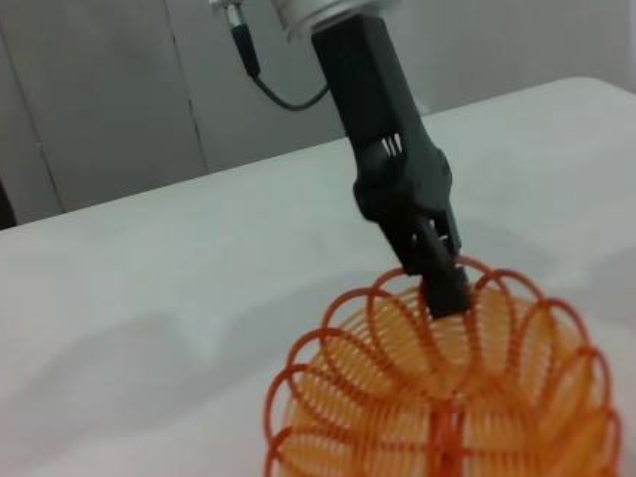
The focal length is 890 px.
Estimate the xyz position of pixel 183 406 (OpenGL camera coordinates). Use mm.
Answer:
(-78, -98, -526)

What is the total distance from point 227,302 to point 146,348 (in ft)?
0.22

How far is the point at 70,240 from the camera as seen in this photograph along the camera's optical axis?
0.74 metres

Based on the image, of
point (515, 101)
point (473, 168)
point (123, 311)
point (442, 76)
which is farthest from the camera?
point (442, 76)

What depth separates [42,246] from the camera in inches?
28.96

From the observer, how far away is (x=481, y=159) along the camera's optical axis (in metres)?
0.77

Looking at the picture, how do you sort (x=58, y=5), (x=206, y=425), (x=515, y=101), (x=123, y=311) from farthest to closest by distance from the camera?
(x=58, y=5), (x=515, y=101), (x=123, y=311), (x=206, y=425)

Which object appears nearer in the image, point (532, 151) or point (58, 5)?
point (532, 151)

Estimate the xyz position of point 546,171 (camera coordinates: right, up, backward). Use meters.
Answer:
(0.185, 0.055, -0.731)

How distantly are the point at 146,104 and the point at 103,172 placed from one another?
0.711 feet

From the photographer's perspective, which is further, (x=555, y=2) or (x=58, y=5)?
(x=58, y=5)

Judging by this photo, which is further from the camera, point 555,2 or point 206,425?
point 555,2

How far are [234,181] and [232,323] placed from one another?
0.749ft

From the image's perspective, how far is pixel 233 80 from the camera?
220.8 centimetres

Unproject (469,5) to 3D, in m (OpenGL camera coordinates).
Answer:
(0.212, 0.329, -1.258)

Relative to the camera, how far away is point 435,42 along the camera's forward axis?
1.44 meters

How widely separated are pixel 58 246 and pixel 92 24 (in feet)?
4.81

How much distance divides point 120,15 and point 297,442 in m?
1.81

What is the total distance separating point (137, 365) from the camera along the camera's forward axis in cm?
57.0

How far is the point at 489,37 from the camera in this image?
4.001ft

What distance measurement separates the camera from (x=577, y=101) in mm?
854

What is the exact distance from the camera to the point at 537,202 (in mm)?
687

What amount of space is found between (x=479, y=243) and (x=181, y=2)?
1604 millimetres
